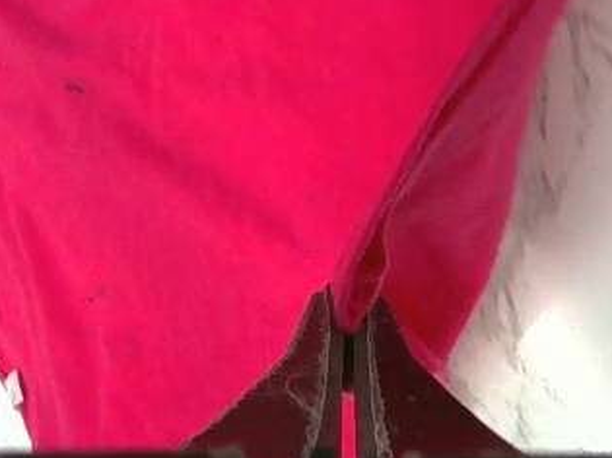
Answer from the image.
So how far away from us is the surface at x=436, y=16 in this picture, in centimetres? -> Roughly 22.0 cm
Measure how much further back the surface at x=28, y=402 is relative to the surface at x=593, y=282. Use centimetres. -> Roughly 38.1 cm
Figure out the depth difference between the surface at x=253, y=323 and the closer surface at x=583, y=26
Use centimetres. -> Roughly 14.8 cm
